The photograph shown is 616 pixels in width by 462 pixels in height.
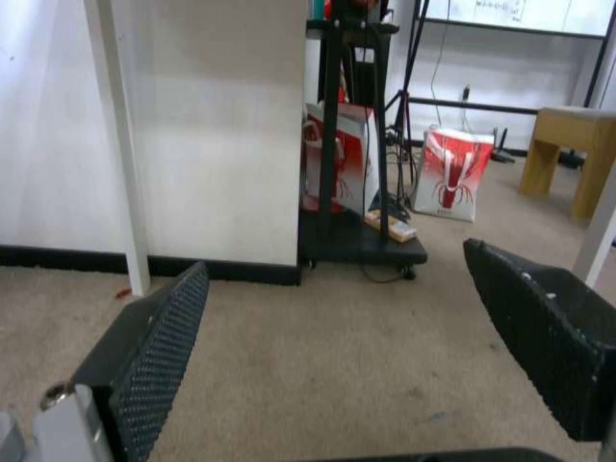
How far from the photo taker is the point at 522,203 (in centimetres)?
177.6

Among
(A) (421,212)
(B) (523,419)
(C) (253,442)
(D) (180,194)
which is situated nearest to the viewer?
(C) (253,442)

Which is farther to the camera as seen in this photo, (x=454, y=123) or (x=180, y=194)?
(x=454, y=123)

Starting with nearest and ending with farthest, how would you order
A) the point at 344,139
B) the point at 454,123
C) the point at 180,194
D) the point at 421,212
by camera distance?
the point at 180,194
the point at 344,139
the point at 421,212
the point at 454,123

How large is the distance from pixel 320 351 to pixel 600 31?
10.355 ft

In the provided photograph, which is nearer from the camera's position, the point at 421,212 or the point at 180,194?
the point at 180,194

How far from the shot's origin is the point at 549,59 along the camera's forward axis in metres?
2.701

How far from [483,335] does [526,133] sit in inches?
104.45

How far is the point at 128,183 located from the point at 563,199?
2313mm

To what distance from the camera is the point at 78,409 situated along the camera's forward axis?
0.061 metres

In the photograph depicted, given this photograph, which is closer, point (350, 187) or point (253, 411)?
point (253, 411)

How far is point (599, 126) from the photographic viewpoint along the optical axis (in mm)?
1517

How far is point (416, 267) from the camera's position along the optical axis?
1.087 metres

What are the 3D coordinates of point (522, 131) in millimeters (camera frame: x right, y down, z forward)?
(1927, -720, 2811)

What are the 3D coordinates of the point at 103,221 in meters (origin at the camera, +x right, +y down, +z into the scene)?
(-0.584, -0.034, 0.873)

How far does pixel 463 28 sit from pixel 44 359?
309.4 cm

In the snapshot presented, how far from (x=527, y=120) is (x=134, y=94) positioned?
10.363ft

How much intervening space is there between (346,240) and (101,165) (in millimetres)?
722

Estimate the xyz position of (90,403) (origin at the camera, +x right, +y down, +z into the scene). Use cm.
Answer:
(-4.5, 2.5, 6.3)

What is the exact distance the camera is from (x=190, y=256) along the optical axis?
0.907 meters

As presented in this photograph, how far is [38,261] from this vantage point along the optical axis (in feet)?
2.953

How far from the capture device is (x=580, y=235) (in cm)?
146.4

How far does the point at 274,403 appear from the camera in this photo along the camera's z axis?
613 mm
